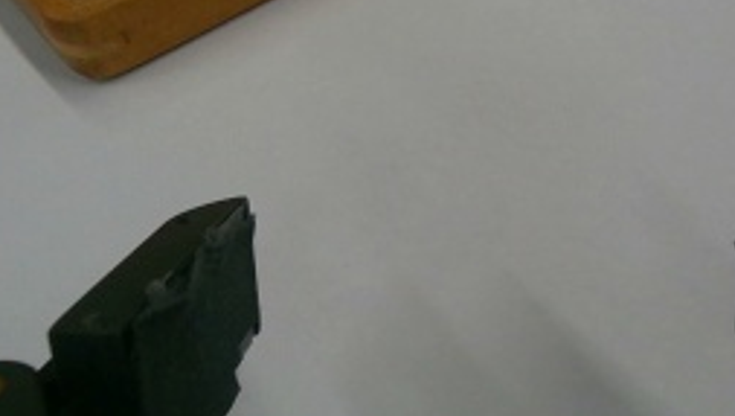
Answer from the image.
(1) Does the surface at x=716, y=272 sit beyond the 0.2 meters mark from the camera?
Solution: No
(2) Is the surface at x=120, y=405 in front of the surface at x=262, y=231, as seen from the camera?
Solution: Yes
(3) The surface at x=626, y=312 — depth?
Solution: 0.133 meters
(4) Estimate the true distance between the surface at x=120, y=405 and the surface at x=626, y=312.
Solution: 0.105 meters
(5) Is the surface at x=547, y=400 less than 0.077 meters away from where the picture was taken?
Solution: No
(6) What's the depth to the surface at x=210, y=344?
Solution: 0.081 meters
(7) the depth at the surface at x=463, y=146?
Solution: 0.156 meters
